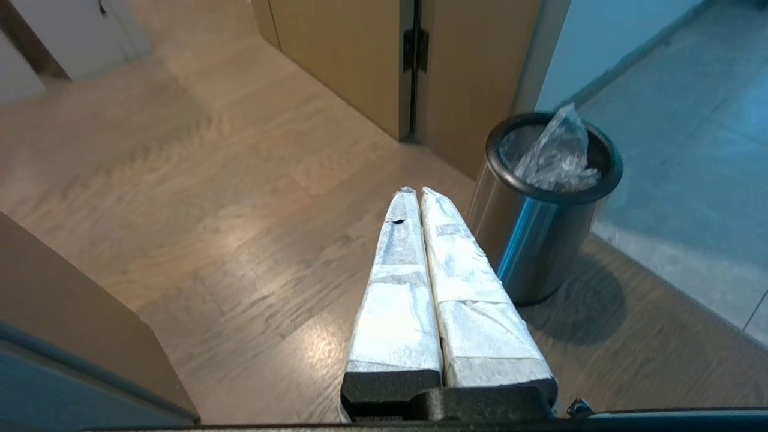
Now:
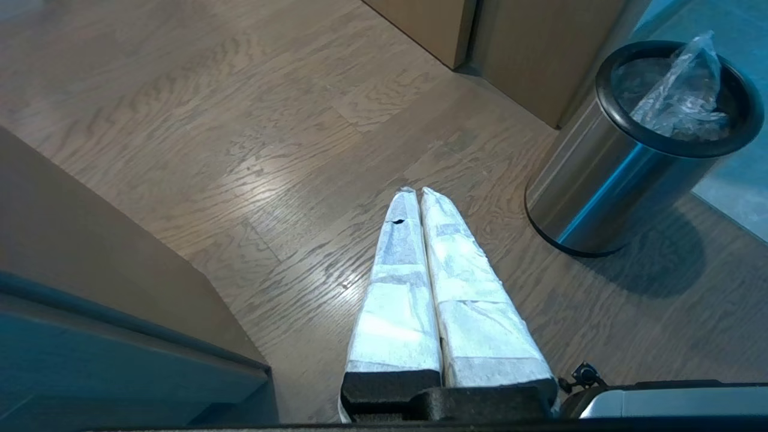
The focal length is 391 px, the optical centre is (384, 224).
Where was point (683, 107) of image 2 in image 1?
[563, 165]
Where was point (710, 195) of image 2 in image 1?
[630, 248]
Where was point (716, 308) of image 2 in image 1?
[637, 354]
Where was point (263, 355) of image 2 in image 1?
[195, 405]
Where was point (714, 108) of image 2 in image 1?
[586, 164]
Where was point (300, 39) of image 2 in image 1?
[266, 116]
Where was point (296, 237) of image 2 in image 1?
[241, 290]
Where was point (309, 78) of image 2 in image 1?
[270, 149]
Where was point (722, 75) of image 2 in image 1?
[589, 138]
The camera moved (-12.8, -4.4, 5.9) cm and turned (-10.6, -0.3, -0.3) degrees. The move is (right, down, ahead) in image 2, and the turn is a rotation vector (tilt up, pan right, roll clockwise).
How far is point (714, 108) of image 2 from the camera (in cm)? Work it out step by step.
Same point in image 1: (586, 164)
Lens distortion: small
With the camera's turn undone = (586, 164) rotated by (10.6, 0.3, 0.3) degrees = (599, 88)
Parallax in x = 599 - 714 = -115 px
Pixels from centre = 599 - 384 = 215 px
Depth = (focal length * move right - pixels from centre * move ahead) / parallax = (391 * (-12.8) - 215 * 5.9) / (-115) = (-5004.8 - 1268.5) / (-115) = -6273.3 / (-115) = 54.6 cm
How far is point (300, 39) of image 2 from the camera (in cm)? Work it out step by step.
Same point in image 1: (266, 116)
Lens distortion: small
With the camera's turn undone = (266, 116) rotated by (10.6, 0.3, 0.3) degrees = (261, 33)
Parallax in x = 261 - 300 = -39 px
Pixels from centre = 261 - 384 = -123 px
Depth = (focal length * move right - pixels from centre * move ahead) / parallax = (391 * (-12.8) - (-123) * 5.9) / (-39) = (-5004.8 - (-725.7)) / (-39) = -4279.1 / (-39) = 109.7 cm
